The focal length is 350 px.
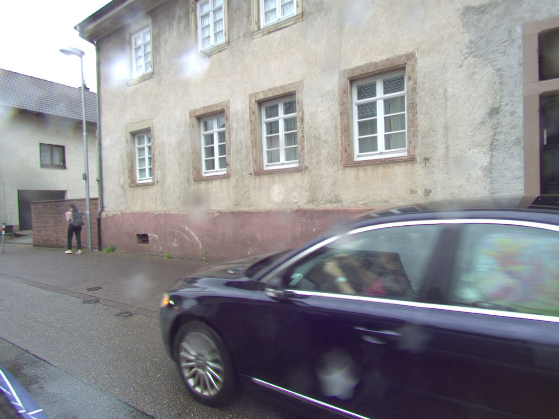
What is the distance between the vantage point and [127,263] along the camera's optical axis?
29.2 feet

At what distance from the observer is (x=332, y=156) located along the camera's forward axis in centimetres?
648

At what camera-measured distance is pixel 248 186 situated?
7656 millimetres

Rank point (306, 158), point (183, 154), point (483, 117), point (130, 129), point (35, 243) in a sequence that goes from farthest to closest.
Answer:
1. point (35, 243)
2. point (130, 129)
3. point (183, 154)
4. point (306, 158)
5. point (483, 117)

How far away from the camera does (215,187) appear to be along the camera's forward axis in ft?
27.0

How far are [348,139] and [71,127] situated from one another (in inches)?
793

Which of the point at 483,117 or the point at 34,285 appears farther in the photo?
the point at 34,285

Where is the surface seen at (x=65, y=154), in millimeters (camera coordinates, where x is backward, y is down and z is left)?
(-20461, -3110, 12464)

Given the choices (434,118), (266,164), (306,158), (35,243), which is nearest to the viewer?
(434,118)

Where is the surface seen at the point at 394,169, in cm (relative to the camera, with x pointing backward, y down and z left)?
(-580, -66, -192)

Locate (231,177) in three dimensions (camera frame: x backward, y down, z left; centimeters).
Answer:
(-798, -70, 110)

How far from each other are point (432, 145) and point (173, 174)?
6357 millimetres

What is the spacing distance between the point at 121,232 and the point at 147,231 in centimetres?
132

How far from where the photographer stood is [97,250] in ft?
36.8

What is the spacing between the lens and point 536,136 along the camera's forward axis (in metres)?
4.71

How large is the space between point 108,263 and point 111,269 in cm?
76

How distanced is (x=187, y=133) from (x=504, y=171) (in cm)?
686

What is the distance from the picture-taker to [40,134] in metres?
19.4

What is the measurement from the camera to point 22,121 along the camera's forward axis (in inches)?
734

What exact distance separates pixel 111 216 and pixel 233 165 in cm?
523

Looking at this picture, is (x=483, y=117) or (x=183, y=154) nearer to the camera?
(x=483, y=117)

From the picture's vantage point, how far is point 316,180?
6680mm

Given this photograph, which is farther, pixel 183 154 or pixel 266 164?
pixel 183 154
